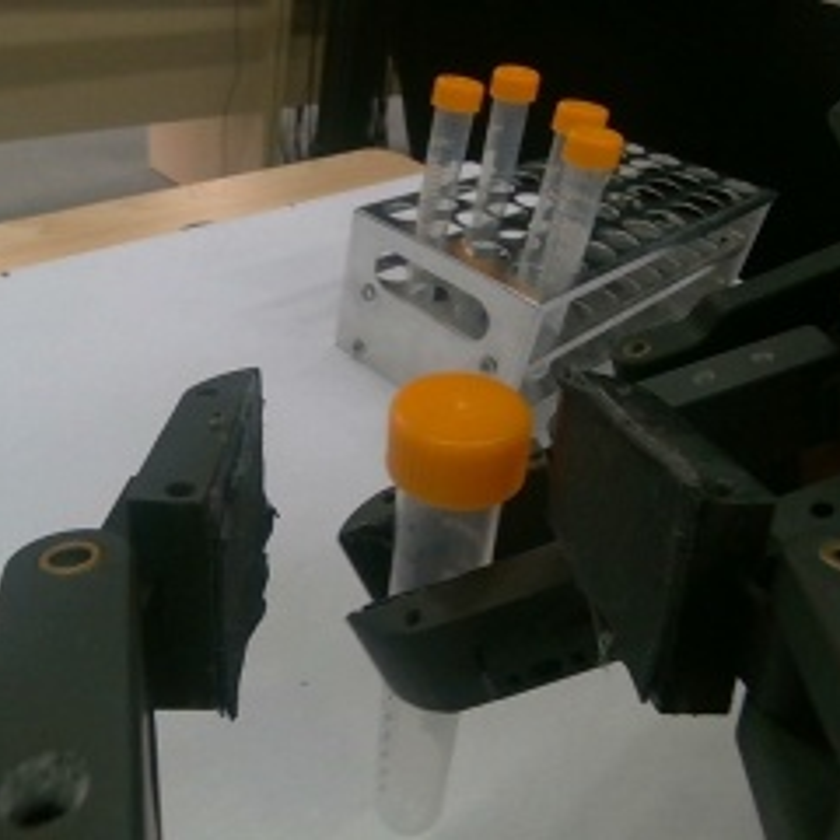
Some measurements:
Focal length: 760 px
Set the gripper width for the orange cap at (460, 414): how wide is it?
16 mm
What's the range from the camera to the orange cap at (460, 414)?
It's roughly 93 mm from the lens.
